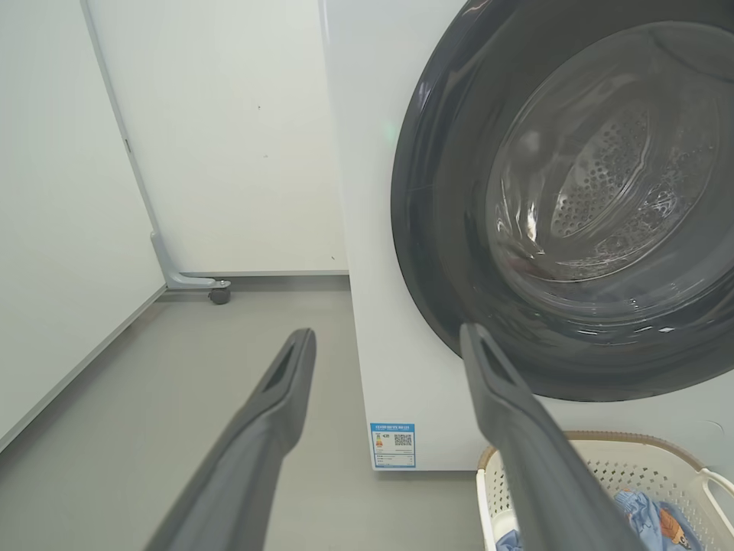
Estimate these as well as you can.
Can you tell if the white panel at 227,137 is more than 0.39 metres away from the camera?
yes

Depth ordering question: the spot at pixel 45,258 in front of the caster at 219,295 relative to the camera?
yes

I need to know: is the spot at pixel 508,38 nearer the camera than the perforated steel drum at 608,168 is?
yes

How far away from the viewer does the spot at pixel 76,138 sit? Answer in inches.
30.6 inches or so.

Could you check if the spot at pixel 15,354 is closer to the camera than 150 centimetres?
yes

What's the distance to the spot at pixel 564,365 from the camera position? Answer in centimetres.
42.1 centimetres.

